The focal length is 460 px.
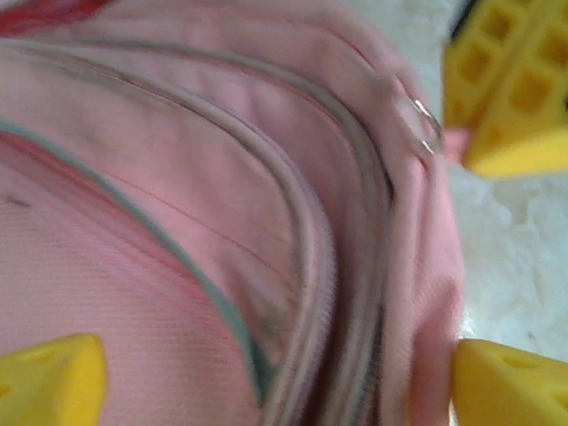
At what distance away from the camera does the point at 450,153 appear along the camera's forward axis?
14.0 cm

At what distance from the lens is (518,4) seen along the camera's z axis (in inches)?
4.80

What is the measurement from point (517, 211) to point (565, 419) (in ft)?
0.789

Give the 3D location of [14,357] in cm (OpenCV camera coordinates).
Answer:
(-4.7, 2.5, 8.0)

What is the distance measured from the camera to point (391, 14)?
0.346 m

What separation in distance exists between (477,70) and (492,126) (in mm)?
21

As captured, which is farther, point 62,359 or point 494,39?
point 494,39

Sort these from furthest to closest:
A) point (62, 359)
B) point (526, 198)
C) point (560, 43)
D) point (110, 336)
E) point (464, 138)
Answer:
point (526, 198) > point (110, 336) > point (464, 138) > point (560, 43) > point (62, 359)

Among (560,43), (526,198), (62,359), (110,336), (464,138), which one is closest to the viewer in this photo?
(62,359)

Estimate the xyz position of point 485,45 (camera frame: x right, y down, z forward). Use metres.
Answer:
(0.058, -0.048, 0.131)

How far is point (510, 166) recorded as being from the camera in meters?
0.134

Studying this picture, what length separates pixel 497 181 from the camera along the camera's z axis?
287 millimetres

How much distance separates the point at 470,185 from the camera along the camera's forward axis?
283mm

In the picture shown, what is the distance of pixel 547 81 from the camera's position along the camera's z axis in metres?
0.115

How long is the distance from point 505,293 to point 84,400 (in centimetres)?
23.0

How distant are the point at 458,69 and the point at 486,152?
2.8 cm

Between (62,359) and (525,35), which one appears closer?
(62,359)

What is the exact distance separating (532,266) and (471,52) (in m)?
0.172

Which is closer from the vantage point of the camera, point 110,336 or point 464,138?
point 464,138

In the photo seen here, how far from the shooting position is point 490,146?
0.130 metres

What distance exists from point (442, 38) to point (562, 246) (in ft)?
0.562

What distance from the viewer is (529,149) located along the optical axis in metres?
0.122

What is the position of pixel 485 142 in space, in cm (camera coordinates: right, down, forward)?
(5.7, -2.0, 13.1)
